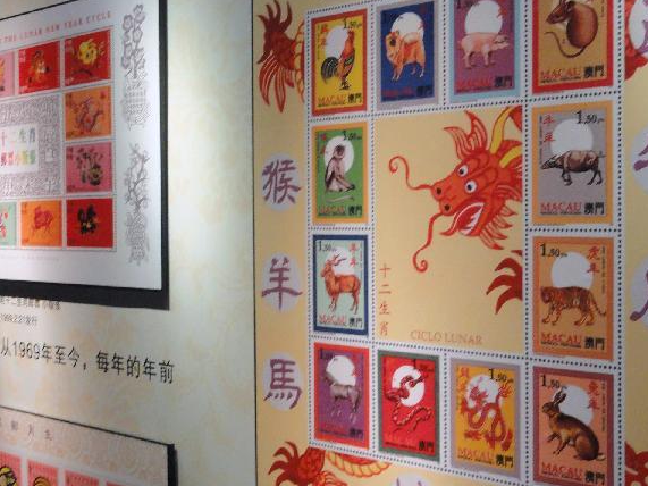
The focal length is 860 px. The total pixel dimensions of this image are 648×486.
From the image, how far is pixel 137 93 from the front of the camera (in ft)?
6.15

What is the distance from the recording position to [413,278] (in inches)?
56.6

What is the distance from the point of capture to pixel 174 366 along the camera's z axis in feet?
6.09

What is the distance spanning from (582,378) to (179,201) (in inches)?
36.1

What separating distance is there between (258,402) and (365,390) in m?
0.26

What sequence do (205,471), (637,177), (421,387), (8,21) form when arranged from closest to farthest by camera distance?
(637,177) → (421,387) → (205,471) → (8,21)

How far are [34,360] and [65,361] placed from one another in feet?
0.43

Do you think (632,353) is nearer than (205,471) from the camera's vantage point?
Yes

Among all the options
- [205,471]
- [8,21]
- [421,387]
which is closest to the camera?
[421,387]

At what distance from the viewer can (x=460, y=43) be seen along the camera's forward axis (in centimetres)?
137

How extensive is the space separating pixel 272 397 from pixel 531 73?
0.75 metres

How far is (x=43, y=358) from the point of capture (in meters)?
2.16

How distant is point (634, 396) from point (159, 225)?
1027 mm

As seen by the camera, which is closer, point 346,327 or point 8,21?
point 346,327

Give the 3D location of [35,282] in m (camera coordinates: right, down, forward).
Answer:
(-0.73, 0.10, 2.15)

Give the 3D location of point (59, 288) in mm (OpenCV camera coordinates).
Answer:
(-656, 114, 2102)

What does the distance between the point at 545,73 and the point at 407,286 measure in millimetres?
401

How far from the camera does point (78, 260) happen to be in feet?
6.64

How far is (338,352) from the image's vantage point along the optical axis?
1.53m

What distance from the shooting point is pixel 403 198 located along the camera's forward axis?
145 cm

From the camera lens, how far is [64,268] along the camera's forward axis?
6.78 feet

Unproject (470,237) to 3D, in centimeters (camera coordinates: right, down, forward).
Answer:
(23, -1, 137)

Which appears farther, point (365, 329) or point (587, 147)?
point (365, 329)
